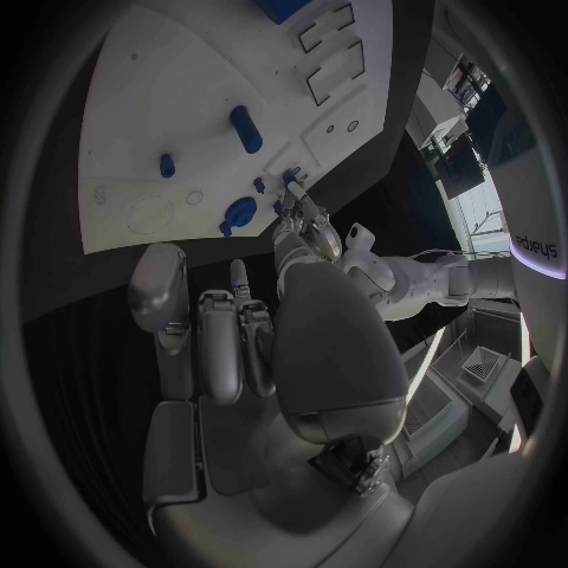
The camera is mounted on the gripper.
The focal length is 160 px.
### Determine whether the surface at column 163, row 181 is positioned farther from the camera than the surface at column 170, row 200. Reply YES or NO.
NO

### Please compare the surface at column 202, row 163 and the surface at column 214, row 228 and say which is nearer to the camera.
The surface at column 202, row 163

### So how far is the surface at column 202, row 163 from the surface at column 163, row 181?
4.4 cm

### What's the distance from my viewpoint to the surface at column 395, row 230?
110.1 cm

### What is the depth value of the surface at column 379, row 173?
48.0 cm

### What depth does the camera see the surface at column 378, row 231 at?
115.5 cm

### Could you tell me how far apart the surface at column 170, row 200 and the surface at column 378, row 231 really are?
140.6 cm

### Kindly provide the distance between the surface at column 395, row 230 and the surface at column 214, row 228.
139.8 cm

